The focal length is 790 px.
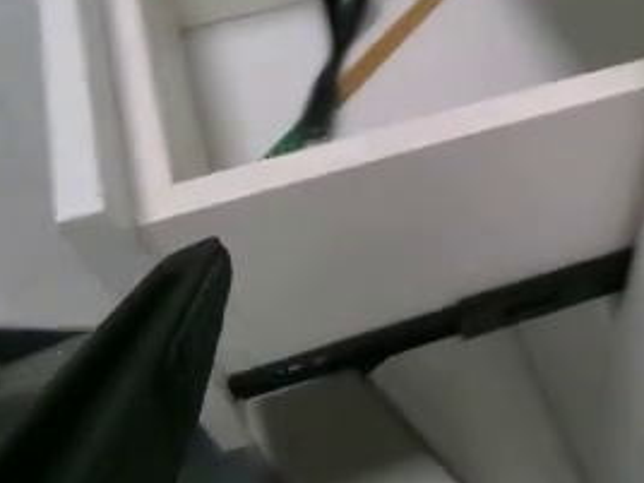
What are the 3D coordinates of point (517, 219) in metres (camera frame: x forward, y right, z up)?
(0.394, 0.101, 0.011)

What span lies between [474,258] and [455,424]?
1.255ft

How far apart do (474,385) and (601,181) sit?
15.99 inches

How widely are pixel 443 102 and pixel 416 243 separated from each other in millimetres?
206

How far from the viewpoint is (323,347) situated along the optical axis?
44.0 centimetres

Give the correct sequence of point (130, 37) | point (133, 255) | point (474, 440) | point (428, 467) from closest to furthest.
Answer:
1. point (133, 255)
2. point (130, 37)
3. point (428, 467)
4. point (474, 440)

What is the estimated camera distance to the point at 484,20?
0.61 meters

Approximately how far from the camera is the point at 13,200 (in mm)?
1126

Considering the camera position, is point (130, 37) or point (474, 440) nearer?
point (130, 37)

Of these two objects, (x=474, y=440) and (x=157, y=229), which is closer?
(x=157, y=229)

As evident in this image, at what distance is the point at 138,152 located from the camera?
1.282ft

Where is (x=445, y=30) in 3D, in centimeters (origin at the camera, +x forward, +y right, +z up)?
(60.7, 9.6, 16.4)

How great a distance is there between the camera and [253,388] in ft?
1.48

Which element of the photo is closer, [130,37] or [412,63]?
[130,37]

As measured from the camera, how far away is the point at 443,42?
0.60 meters

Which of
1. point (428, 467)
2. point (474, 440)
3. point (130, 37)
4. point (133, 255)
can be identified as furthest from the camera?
point (474, 440)

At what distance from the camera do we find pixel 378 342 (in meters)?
0.44

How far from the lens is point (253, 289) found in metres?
0.39

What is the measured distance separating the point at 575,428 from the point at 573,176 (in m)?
0.31

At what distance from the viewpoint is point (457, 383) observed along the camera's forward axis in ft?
2.52

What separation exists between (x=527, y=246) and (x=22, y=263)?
0.80 meters

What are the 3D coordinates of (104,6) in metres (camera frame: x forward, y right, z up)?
(0.467, -0.116, 0.129)

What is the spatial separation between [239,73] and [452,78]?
161 mm
